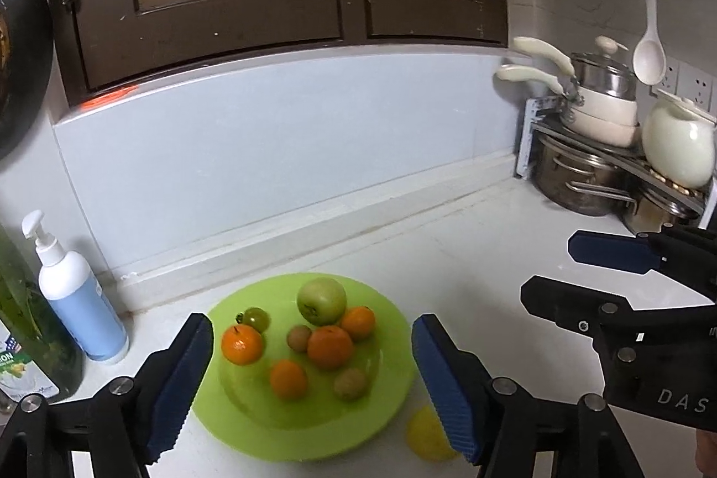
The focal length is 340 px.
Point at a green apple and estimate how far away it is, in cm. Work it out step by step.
Pixel: (321, 301)
Edge pixels: (296, 301), (346, 301)
Size in the image = 346 - 296 = 50 px
Actual size ≈ 5.0 cm
Distance = focal length · actual size / size in the image = 340 · 5.0 / 50 = 34.0 cm
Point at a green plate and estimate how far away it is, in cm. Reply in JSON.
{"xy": [255, 424], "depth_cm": 25.1}
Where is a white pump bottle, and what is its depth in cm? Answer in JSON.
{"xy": [79, 297], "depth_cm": 26.3}
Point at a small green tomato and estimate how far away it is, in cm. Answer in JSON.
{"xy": [255, 319], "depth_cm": 33.3}
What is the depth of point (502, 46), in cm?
53.9
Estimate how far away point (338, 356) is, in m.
0.29
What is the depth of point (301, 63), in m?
0.35
